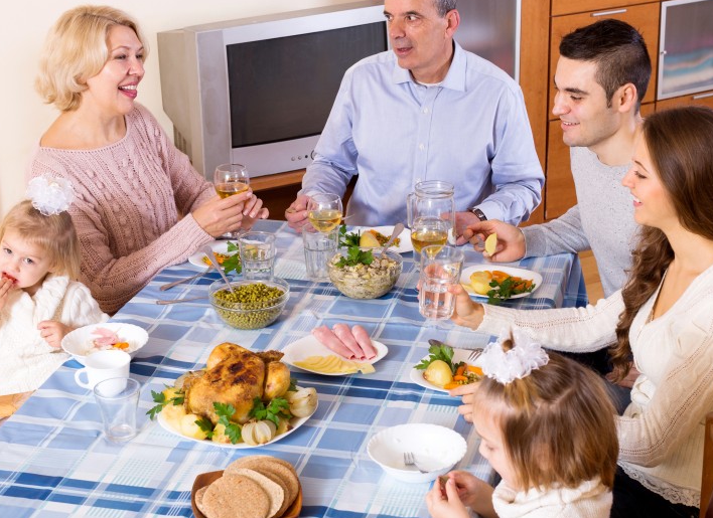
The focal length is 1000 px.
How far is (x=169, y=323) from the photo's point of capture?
2.25 meters

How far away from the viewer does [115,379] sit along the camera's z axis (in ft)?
5.87

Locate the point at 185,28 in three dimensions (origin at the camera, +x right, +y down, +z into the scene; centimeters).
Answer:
(-68, -91, 394)

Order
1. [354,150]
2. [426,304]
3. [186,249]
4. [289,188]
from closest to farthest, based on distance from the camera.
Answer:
1. [426,304]
2. [186,249]
3. [354,150]
4. [289,188]

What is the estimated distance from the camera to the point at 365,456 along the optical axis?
1744 millimetres

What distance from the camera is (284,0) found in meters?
4.39

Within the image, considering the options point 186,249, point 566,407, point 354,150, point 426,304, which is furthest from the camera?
point 354,150

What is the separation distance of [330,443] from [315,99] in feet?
8.74

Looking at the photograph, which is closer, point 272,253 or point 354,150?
point 272,253

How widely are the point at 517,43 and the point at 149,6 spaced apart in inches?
67.1

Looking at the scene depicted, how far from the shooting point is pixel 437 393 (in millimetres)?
1954

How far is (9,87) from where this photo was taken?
12.3 feet

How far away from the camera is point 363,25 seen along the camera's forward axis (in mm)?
4267

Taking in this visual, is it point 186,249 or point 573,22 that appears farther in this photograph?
point 573,22

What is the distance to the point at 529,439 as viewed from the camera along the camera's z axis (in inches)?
59.3

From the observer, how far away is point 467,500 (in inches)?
64.3

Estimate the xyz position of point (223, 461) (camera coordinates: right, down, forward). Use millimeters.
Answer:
(-229, 348, 1723)

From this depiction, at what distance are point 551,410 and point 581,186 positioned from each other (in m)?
1.38

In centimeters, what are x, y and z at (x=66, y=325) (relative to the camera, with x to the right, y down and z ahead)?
(-69, 16, 238)

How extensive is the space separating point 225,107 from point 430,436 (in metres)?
2.50

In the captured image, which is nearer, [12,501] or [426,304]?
[12,501]

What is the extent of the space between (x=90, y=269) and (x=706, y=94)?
390 cm

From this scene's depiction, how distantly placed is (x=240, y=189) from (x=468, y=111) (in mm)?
920
